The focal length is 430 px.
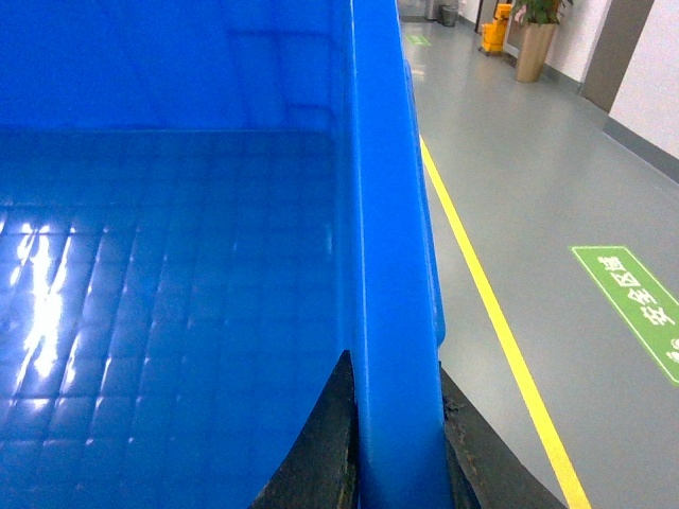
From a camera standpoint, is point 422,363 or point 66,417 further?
point 66,417

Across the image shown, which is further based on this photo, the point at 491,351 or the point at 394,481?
the point at 491,351

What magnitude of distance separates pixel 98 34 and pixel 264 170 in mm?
120

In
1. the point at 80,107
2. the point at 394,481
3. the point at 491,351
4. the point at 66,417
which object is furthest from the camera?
the point at 491,351

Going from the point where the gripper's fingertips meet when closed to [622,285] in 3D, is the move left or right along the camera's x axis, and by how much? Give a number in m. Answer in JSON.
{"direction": "right", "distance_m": 1.100}

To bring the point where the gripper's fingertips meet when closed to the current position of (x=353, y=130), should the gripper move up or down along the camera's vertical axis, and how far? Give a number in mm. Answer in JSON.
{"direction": "up", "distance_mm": 56}

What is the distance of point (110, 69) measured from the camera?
264 millimetres

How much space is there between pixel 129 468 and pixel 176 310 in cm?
8.5

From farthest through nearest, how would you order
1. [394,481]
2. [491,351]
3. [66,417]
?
[491,351]
[66,417]
[394,481]

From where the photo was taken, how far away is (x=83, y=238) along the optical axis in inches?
10.86

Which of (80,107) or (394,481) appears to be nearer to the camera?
(394,481)

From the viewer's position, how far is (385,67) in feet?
0.380

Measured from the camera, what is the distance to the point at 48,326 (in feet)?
0.817

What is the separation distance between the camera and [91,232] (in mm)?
278

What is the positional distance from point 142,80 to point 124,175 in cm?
6.7

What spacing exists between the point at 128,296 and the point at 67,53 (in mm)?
149

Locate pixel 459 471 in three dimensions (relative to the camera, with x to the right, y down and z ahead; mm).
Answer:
(18, 34, 69)

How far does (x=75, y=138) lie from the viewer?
0.311 meters

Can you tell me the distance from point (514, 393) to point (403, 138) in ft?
4.586

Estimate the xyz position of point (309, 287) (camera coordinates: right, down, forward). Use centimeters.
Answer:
(-2.3, 1.5, 26.0)

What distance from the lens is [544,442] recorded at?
1.206 meters

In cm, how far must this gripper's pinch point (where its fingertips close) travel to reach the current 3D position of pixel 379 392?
2.4

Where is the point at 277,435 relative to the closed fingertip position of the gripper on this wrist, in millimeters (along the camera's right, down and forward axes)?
(-45, 65, 118)

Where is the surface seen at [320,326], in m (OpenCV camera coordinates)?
(-0.015, 0.036, 0.250)

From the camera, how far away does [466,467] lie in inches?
2.67

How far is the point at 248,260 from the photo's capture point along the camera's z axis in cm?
26.8

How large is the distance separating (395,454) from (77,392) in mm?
226
